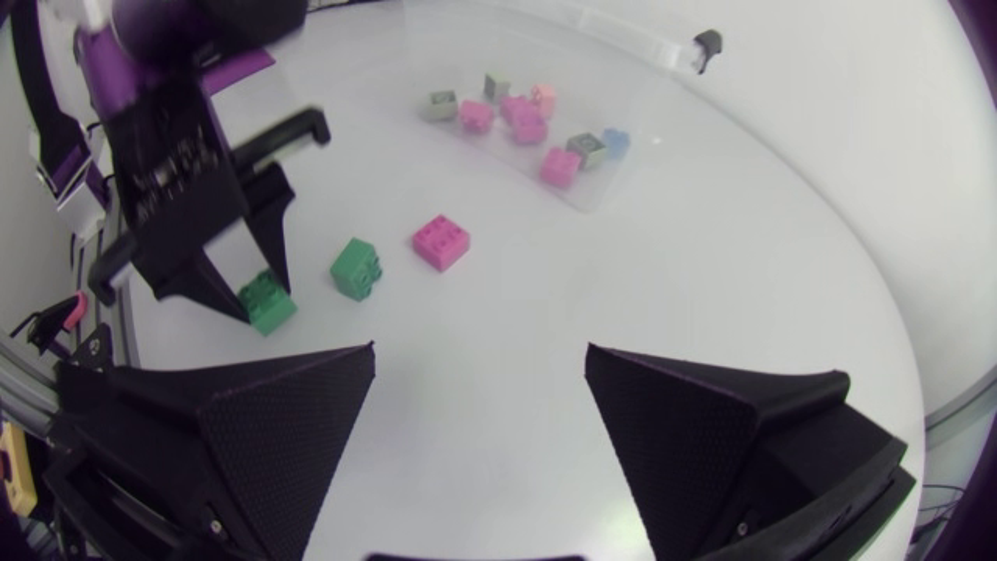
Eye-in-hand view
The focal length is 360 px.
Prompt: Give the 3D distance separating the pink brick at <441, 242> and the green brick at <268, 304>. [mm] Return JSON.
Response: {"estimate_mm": 131}

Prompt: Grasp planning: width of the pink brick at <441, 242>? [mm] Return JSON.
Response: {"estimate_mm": 34}

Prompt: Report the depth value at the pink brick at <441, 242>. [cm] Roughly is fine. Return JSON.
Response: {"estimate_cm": 26}

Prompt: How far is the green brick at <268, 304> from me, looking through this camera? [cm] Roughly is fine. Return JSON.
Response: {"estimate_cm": 20}

